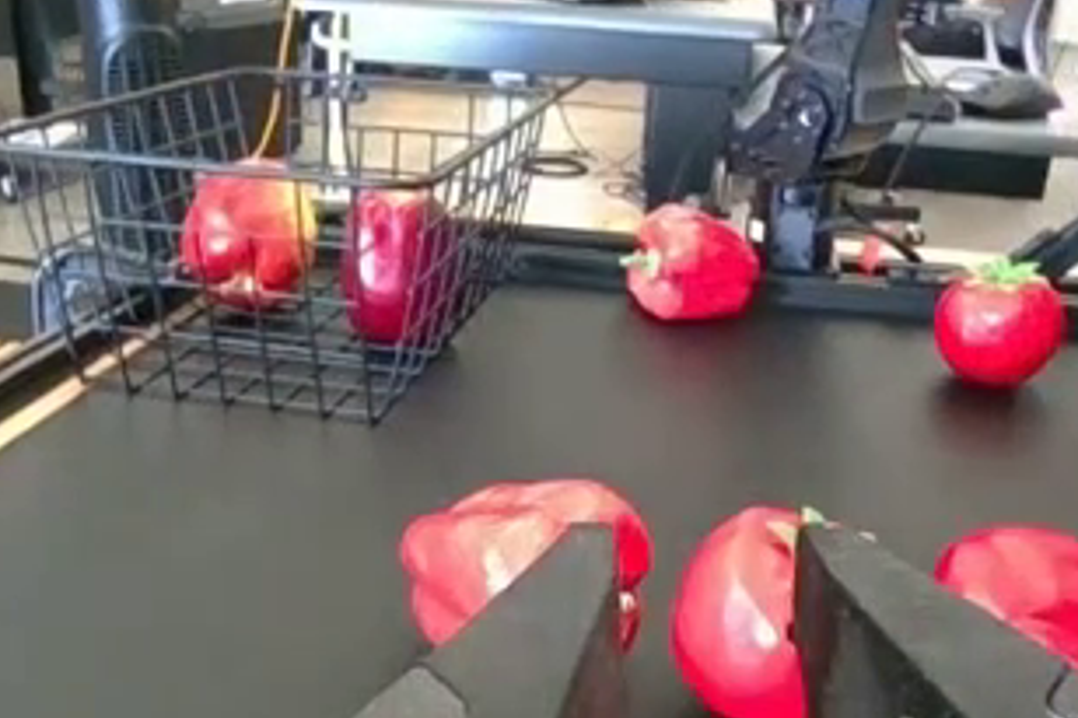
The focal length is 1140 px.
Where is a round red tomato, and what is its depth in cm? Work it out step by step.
Pixel: (999, 320)
Edges: (940, 352), (1059, 301)
Apparent span = √((1059 − 940)² + (352 − 301)²) = 129 px
Actual span ≈ 6.8 cm
Depth = focal length × actual span ÷ apparent span = 1140 × 6.8 ÷ 129 = 60.1 cm
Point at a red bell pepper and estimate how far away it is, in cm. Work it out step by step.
Pixel: (694, 271)
Edges: (638, 247), (750, 296)
Apparent span = √((750 − 638)² + (296 − 247)²) = 122 px
Actual span ≈ 7.6 cm
Depth = focal length × actual span ÷ apparent span = 1140 × 7.6 ÷ 122 = 71.0 cm
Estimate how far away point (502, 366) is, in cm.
62.2
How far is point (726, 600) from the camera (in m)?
0.34
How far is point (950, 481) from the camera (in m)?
0.53
